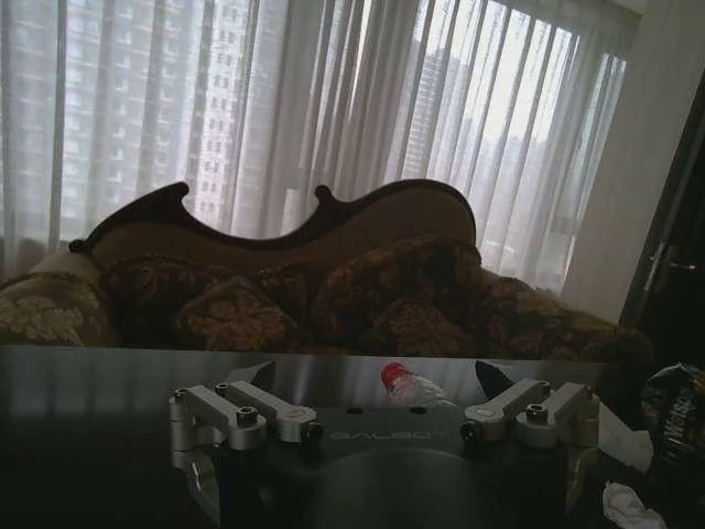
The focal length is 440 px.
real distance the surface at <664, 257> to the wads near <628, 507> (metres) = 2.03
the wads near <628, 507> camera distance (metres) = 0.39
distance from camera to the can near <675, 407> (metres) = 0.53
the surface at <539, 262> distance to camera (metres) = 3.06
